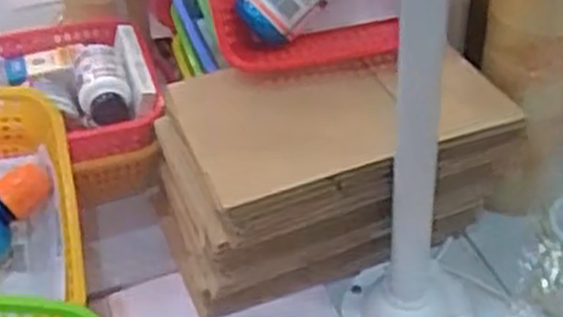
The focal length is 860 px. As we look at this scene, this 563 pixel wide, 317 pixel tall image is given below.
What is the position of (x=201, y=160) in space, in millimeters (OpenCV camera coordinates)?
(-73, 1, 792)

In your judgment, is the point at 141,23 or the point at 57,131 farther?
the point at 141,23

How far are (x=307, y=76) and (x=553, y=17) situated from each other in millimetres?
245

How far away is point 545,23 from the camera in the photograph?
2.705 feet

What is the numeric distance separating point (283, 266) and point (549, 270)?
0.791 ft

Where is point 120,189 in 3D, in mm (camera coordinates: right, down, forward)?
(-178, 33, 969)

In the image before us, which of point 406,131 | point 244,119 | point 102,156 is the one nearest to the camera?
point 406,131

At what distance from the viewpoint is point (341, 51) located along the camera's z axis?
33.59 inches

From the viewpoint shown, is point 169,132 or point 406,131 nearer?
point 406,131

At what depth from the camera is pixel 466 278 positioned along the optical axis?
889 mm

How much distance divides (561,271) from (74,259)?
43.3 centimetres

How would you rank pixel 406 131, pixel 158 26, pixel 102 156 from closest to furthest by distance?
pixel 406 131
pixel 102 156
pixel 158 26

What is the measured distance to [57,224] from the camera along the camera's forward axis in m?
0.776

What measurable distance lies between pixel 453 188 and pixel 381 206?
0.277 feet

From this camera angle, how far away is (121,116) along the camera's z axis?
92.8 cm

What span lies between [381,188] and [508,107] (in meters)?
0.145

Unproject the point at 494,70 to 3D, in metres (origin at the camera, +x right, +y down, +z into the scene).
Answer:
(0.218, -0.089, 0.870)

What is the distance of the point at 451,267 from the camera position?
89.9 centimetres

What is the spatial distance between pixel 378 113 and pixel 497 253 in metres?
0.250

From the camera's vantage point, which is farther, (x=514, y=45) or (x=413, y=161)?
(x=514, y=45)

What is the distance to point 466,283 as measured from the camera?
34.89 inches

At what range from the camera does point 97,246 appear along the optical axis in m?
0.950

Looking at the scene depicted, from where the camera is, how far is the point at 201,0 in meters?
1.035
